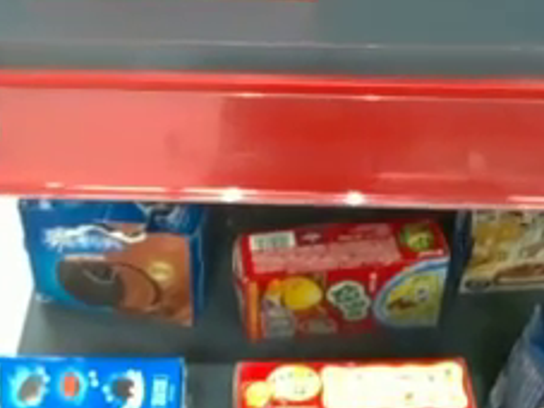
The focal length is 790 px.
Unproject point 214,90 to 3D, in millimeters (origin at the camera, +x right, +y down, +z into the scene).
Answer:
(-15, -28, 194)

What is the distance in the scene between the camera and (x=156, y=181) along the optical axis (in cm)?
20.8

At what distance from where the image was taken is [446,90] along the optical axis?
196mm

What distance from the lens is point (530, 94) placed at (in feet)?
0.65

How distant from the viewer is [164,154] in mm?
205

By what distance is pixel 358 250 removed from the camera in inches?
19.11

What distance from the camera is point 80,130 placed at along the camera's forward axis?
0.20 meters

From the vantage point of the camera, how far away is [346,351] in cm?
52.3

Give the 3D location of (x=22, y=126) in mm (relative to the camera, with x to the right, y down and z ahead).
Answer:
(-64, -20, 198)

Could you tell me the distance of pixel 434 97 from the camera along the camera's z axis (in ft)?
0.64

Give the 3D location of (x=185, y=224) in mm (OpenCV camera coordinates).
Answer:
(-56, 13, 498)

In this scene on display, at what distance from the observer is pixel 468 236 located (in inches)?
20.91

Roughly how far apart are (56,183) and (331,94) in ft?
0.26
